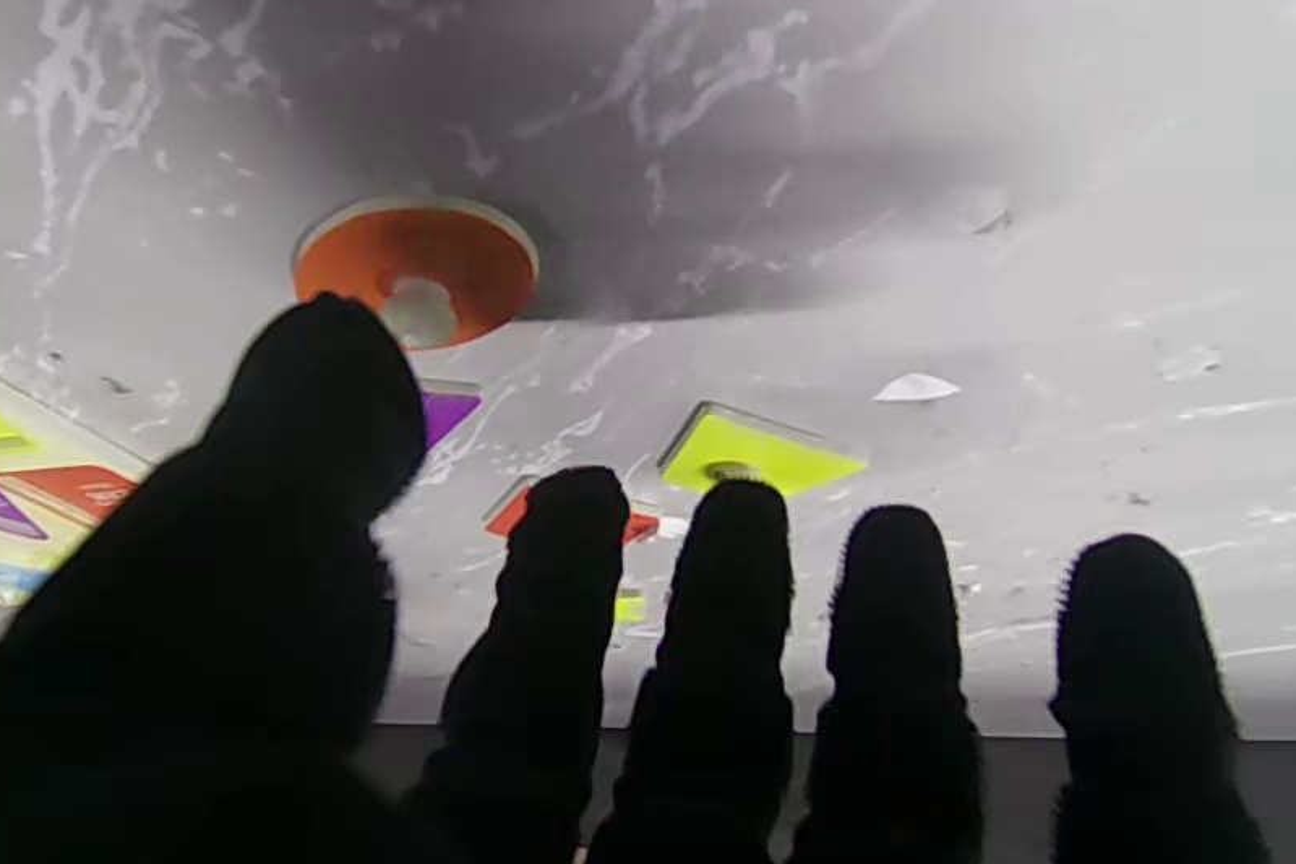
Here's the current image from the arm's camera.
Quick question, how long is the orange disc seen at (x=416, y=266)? Roughly 4.8 centimeters
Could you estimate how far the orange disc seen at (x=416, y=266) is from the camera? Roughly 16.4 centimeters
